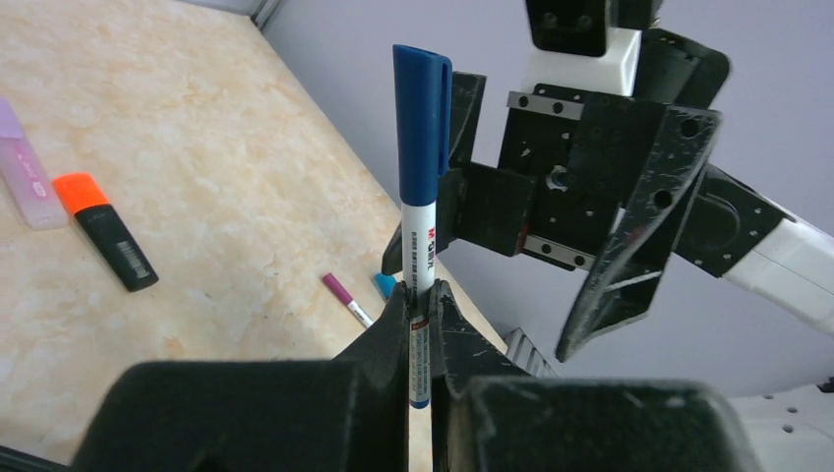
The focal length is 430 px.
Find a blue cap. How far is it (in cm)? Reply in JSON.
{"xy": [421, 66], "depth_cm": 9.5}
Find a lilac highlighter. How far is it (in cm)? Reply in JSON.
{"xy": [27, 181], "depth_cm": 30.9}
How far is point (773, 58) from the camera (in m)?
0.520
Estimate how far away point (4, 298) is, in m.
0.272
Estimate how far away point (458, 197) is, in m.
0.252
